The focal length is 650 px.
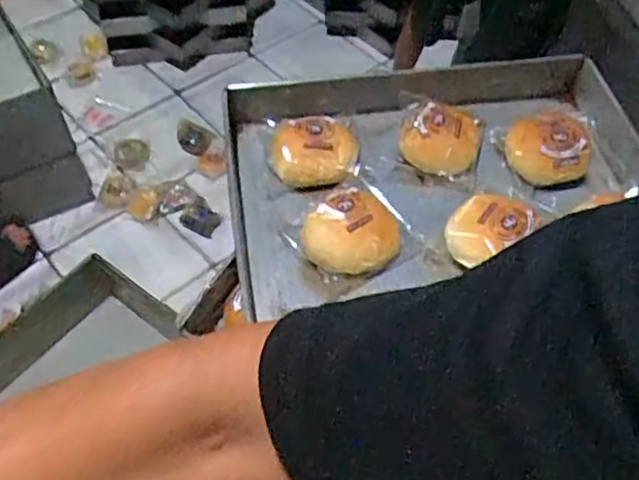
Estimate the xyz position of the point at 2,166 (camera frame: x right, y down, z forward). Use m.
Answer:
(-0.795, -0.183, 1.645)

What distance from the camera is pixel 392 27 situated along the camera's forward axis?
2.423 m

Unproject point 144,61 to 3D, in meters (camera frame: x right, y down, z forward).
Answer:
(-0.590, -0.601, 2.210)

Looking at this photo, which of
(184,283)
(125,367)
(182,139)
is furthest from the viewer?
(182,139)

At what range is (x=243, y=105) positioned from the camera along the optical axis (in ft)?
2.582

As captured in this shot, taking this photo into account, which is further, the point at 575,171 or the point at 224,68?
the point at 224,68

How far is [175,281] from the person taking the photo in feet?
5.554

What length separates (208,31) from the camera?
2305 millimetres

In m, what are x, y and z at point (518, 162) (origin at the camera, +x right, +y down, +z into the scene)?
(0.232, -0.090, 0.764)

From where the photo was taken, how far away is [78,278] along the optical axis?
1457 mm

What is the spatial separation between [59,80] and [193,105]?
1.417 feet

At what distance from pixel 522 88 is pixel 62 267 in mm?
1359

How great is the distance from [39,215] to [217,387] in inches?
63.19

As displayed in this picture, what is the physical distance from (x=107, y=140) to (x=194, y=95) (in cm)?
35.1

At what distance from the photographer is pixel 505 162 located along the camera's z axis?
30.33 inches

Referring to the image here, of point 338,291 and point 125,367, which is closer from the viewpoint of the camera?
point 125,367

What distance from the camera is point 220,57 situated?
7.567ft

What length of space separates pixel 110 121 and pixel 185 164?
1.058ft

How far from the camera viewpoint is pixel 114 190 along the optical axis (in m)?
1.825

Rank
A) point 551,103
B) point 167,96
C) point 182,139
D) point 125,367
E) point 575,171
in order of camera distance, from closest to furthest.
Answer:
point 125,367, point 575,171, point 551,103, point 182,139, point 167,96

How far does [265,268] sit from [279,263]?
1.7 cm

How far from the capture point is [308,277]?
0.674 m
